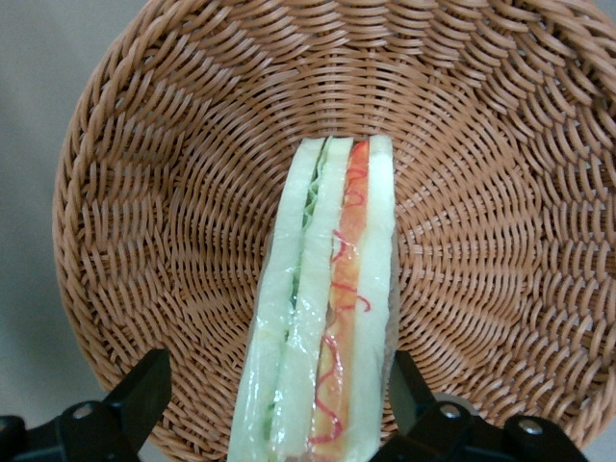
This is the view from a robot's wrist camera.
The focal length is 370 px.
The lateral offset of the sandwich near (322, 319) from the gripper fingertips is 17 millimeters right.
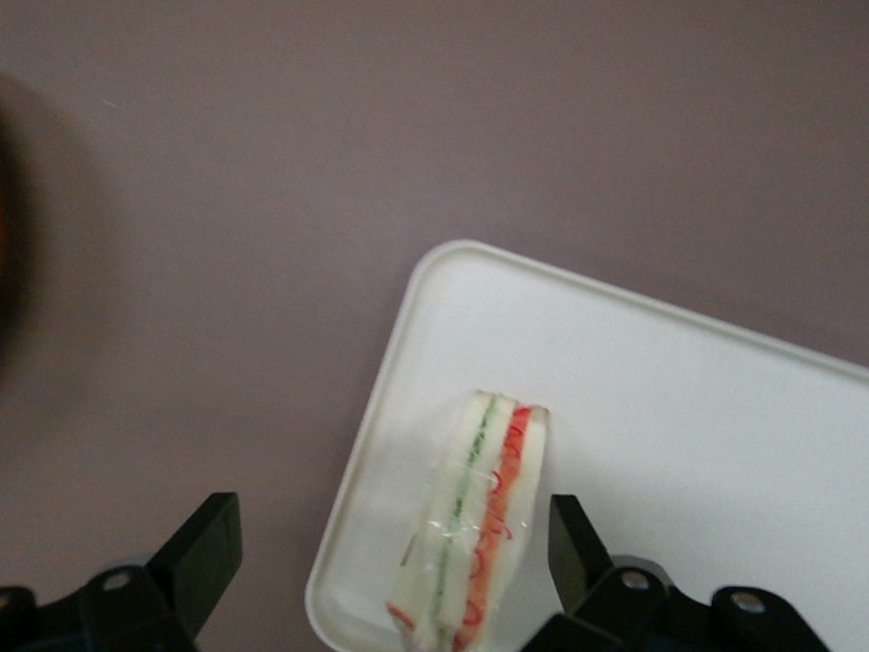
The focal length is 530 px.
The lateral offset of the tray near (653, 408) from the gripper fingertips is 142 millimeters right.
